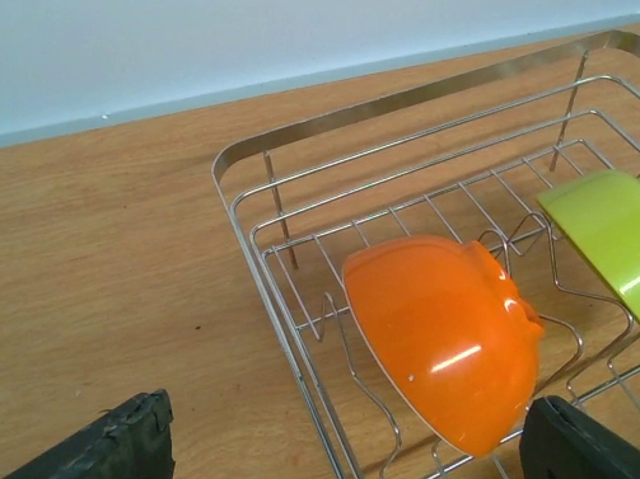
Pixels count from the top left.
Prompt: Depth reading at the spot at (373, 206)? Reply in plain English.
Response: It's roughly 0.40 m from the lens.

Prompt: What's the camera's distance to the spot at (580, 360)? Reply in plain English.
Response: About 0.32 m from the camera.

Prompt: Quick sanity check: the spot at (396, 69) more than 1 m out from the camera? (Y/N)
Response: N

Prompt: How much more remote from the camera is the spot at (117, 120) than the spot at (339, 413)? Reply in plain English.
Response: Around 0.18 m deeper.

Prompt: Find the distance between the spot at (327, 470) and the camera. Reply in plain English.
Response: About 0.28 m.

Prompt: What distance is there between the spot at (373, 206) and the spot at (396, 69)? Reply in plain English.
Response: Approximately 0.19 m.

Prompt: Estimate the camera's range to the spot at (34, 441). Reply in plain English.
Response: Its depth is about 0.30 m.

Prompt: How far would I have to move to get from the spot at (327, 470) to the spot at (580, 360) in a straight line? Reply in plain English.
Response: About 0.18 m.

